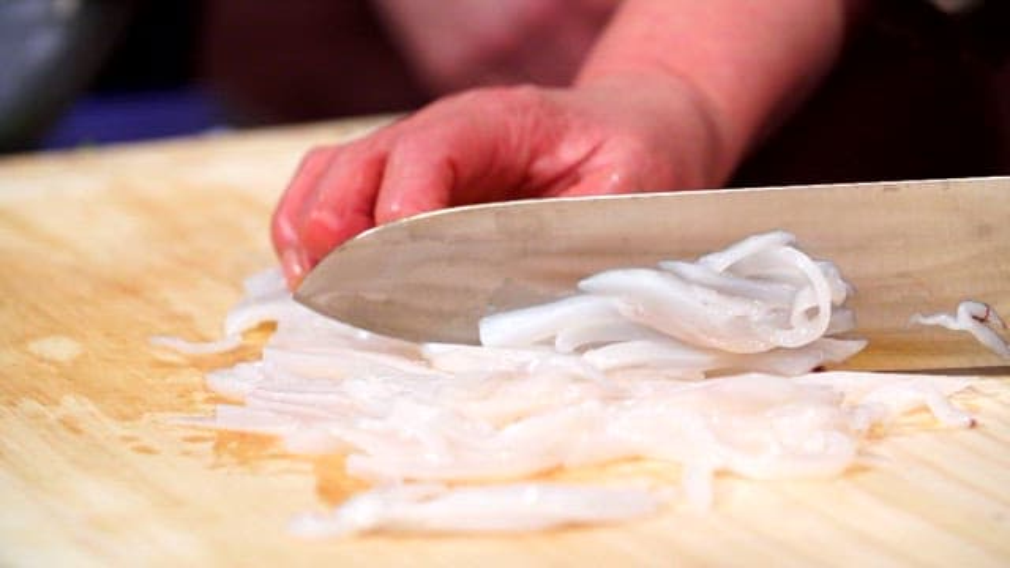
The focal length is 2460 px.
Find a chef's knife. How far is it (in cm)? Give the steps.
Position in the image: (655, 227)
Edge pixels: (302, 284), (1009, 253)
Size in pixels = √((1009 - 302)² + (284 - 253)²) = 708 px
Actual size ≈ 18.5 cm
Distance = focal length · actual size / size in pixels = 2460 · 18.5 / 708 = 64.3 cm
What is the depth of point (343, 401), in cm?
62.5
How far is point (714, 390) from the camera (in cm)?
61.3
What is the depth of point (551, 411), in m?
0.608
